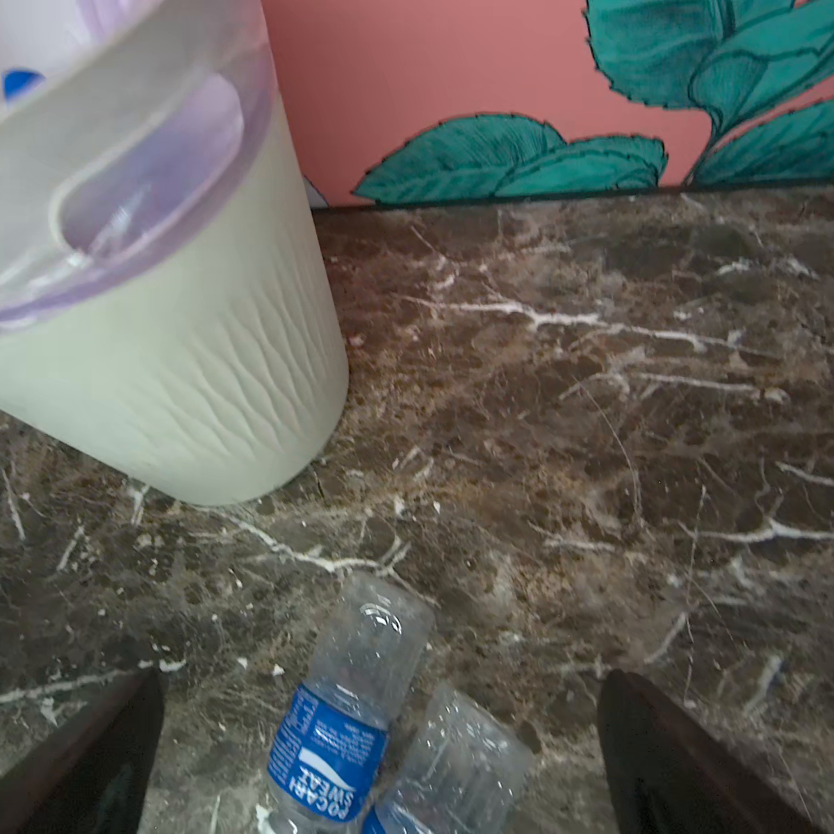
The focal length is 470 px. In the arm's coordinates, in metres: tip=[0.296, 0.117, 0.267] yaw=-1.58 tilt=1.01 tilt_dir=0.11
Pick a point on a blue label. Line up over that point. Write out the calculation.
Blue label: pixel (328, 748)
Where the gripper would land: (438, 715)
Gap right in the image ≈ -0.062 m
Gap up in the image ≈ -0.014 m
Image right, in the arm's axes = (cos(yaw), sin(yaw)) = (cos(-1.58), sin(-1.58)) = (-0.009, -1.000)
Image up, in the arm's axes = (-sin(yaw), cos(yaw)) = (1.000, -0.009)
Move = gap right × image right + gap up × image up = -0.062 × (-0.009, -1.000) + (-0.014) × (1.000, -0.009) = (-0.013, 0.062) m
Target = tip + move = (0.296, 0.117) + (-0.013, 0.062) = (0.283, 0.179) m
Length of the move = √((-0.013)² + 0.062²) = 0.063 m
Already lined up (within 0.02 m)? 0.063 ≥ 0.02, so no
